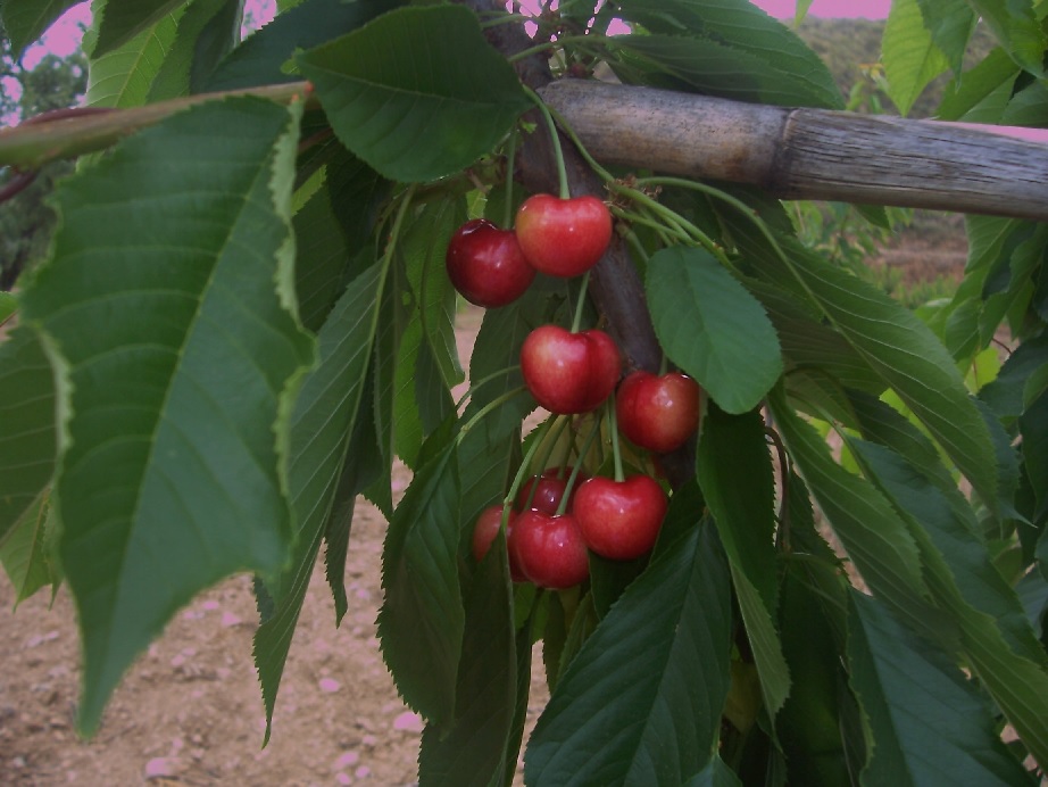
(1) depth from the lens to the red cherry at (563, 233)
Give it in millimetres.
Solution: 363 millimetres
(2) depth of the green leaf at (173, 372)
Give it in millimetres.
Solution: 263 millimetres
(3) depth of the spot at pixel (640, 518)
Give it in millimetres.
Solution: 380 millimetres
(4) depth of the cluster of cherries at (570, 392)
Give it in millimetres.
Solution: 374 millimetres
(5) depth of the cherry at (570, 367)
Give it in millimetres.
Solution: 371 millimetres
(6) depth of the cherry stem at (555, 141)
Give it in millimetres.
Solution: 367 millimetres
